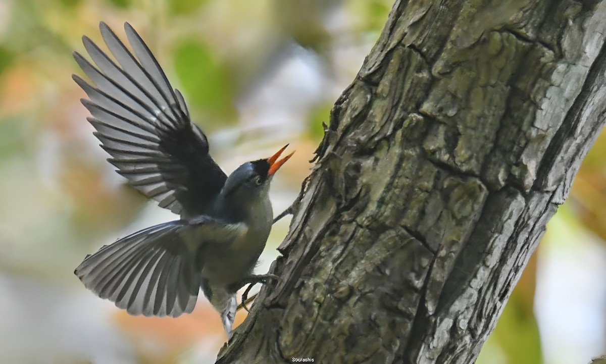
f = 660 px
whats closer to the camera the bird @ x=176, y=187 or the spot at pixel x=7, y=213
The bird @ x=176, y=187
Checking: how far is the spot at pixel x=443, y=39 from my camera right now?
~20.6cm
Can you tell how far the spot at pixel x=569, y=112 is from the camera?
~20.0cm
